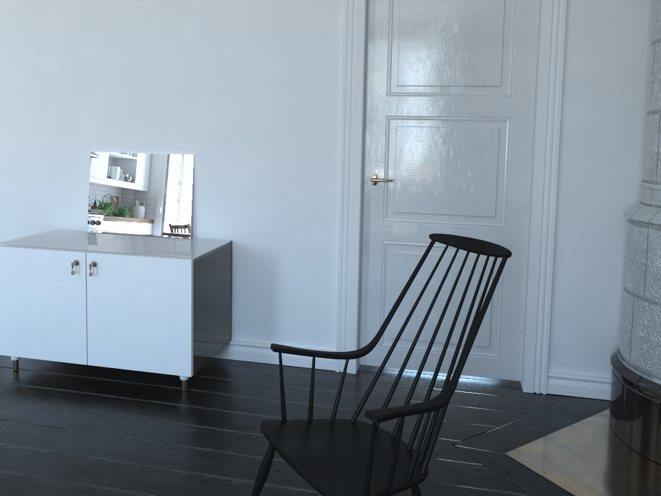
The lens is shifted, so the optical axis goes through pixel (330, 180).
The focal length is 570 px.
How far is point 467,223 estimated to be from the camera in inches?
125

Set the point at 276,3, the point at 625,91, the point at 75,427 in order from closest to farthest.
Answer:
1. the point at 75,427
2. the point at 625,91
3. the point at 276,3

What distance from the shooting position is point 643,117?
2906 millimetres

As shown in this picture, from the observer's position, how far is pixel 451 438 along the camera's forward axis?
2601 mm

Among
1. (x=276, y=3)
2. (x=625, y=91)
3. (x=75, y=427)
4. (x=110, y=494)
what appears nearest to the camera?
(x=110, y=494)

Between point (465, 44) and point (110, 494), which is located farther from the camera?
point (465, 44)

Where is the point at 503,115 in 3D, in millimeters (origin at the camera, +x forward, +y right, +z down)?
(3099, 941, -354)

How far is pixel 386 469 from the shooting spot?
175 cm

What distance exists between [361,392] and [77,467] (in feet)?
4.59

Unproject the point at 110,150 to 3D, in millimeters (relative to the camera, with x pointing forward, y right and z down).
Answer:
(3548, -1372, -187)

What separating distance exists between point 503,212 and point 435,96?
741 mm

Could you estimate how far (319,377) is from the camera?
3231mm

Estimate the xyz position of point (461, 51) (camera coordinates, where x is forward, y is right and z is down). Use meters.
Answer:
(3.12, 0.72, -0.70)

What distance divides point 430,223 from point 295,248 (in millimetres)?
801

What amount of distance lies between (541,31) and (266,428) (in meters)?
2.32

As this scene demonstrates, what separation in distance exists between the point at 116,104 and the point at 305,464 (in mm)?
2571

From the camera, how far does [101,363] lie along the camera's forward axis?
9.93 feet

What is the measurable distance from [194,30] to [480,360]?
254 cm

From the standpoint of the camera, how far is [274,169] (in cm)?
334

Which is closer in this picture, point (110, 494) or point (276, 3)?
point (110, 494)

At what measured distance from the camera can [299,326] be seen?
11.1 ft

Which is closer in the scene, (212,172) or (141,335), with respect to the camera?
(141,335)

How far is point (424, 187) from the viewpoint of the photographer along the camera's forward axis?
3.21m
